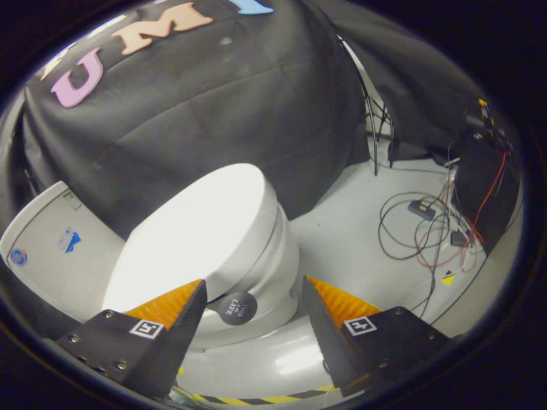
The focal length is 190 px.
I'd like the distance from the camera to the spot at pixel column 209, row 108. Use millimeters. about 535 millimeters
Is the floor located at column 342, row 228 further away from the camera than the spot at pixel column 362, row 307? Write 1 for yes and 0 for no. 1
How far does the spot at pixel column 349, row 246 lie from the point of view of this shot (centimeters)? about 60.5 centimeters
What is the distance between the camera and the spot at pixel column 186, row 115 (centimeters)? about 52.4 centimeters
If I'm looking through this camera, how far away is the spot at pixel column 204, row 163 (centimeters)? about 63.5 centimeters
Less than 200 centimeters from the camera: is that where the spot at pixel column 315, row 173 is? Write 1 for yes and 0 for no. 1
